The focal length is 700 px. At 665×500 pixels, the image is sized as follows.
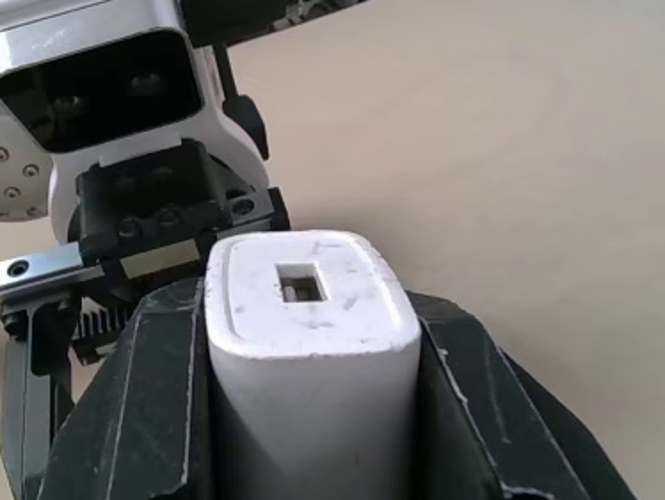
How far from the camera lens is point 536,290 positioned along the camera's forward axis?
0.24 m

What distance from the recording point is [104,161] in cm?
16.5

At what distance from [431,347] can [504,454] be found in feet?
0.05

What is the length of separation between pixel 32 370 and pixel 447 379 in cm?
11.9

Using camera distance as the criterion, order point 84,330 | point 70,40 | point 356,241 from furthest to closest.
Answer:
point 84,330
point 70,40
point 356,241

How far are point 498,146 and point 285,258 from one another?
27.0 cm

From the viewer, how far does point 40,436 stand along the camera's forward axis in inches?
5.62

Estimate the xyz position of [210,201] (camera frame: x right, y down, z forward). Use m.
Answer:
(-0.028, -0.011, 0.162)

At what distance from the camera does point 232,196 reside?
177mm

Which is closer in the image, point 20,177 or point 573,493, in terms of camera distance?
point 573,493

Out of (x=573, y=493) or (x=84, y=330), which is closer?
(x=573, y=493)

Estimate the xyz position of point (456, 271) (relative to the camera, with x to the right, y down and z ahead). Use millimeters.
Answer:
(43, 7, 257)

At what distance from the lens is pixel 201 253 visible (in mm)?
165

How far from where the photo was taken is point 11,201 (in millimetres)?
239

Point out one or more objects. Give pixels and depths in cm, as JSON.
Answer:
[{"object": "white charger", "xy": [306, 365], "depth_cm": 6.7}]

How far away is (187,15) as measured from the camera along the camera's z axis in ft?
0.50

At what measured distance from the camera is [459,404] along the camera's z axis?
67mm
